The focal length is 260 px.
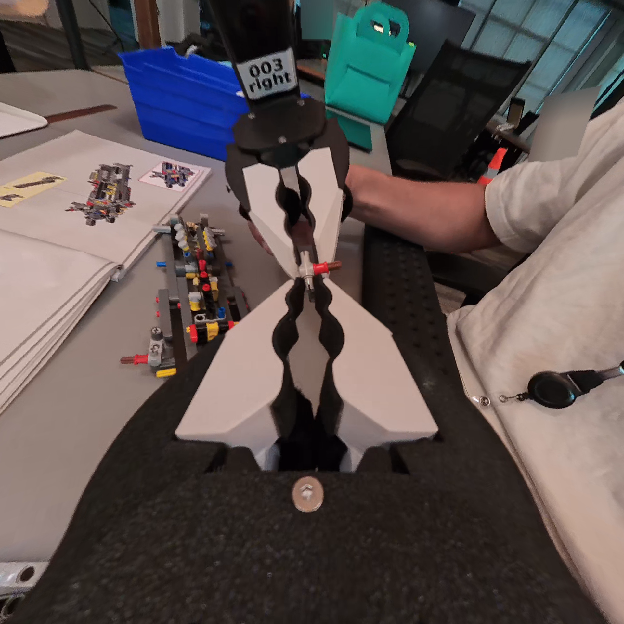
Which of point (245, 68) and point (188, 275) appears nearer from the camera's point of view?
point (245, 68)

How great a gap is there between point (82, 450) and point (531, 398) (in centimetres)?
34.3

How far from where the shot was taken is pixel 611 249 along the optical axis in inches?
8.87

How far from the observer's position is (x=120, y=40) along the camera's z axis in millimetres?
3621

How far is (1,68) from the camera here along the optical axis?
1.53m

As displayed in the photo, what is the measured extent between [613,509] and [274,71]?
402 millimetres

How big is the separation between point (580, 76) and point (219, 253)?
24.341 ft

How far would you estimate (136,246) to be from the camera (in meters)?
0.27

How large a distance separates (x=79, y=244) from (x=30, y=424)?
16.7 centimetres

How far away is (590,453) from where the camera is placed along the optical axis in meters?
0.21

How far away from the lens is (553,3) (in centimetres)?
432.9

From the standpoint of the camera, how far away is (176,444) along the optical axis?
6.2 cm

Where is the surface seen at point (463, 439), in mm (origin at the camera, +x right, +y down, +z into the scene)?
(37, 31, 63)

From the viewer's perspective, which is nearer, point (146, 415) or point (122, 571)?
point (122, 571)

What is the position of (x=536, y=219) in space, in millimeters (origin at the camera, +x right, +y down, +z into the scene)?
(280, -115, 326)

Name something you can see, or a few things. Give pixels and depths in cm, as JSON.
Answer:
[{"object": "grey table", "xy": [84, 456], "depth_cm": 15.1}, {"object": "small grey connector", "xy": [306, 270], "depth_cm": 14.6}, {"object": "open instruction booklet", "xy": [84, 202], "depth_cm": 28.8}, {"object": "blue bin", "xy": [182, 97], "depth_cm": 39.2}]

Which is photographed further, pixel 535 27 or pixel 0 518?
pixel 535 27

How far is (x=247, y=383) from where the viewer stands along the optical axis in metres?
0.08
